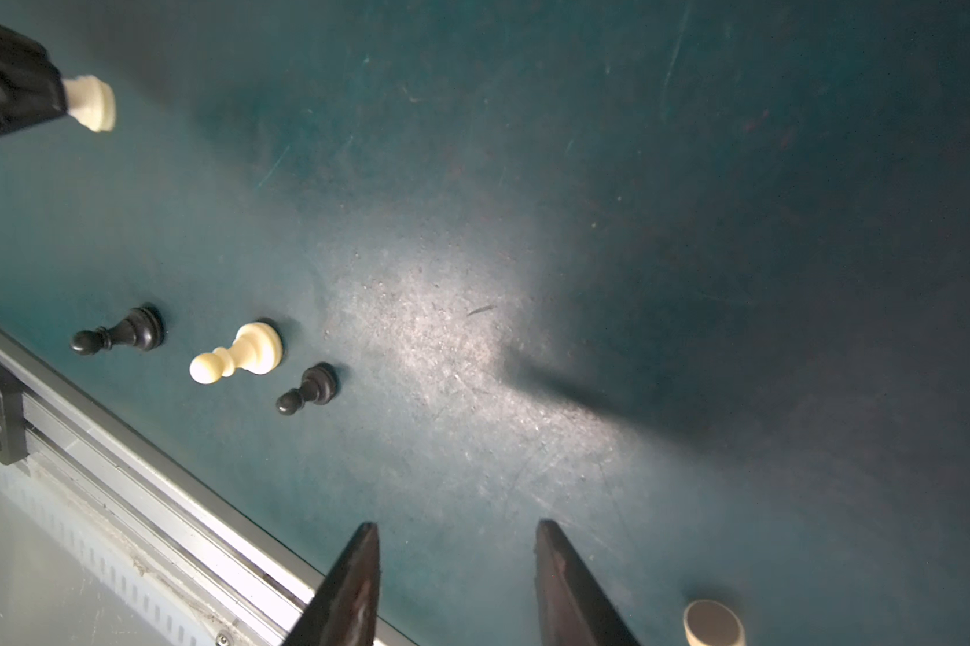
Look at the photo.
- Am I, at my fingertips, closer than 90 mm to the small cream pawn located at (x=254, y=353)?
- No
